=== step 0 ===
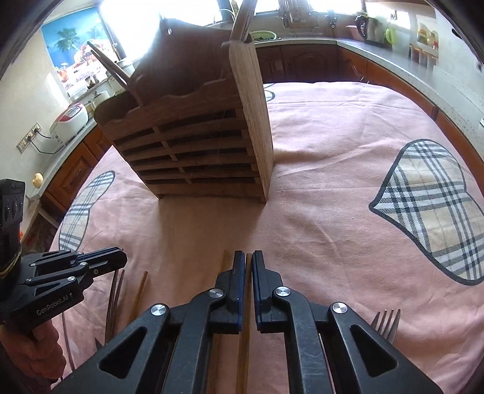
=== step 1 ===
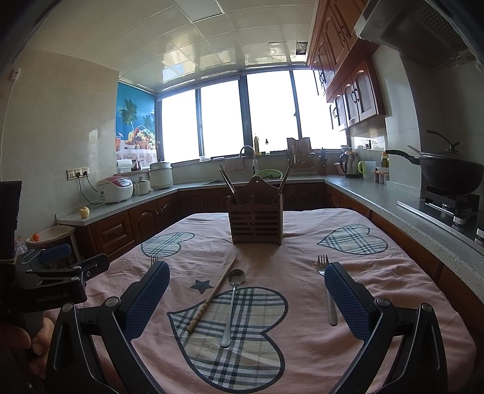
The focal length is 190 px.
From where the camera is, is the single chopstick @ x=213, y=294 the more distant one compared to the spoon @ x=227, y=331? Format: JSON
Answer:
{"answer": true}
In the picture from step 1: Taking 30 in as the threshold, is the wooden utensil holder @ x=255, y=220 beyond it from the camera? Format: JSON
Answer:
{"answer": false}
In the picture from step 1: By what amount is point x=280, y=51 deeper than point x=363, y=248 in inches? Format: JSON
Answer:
{"answer_in": 46.1}
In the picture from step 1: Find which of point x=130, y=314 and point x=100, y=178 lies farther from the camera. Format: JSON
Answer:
{"answer": "point x=100, y=178"}
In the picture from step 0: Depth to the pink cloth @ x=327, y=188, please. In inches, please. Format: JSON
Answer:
{"answer_in": 6.6}
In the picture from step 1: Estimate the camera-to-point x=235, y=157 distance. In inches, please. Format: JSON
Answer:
{"answer_in": 87.3}
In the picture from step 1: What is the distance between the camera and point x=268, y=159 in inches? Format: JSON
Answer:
{"answer_in": 83.4}
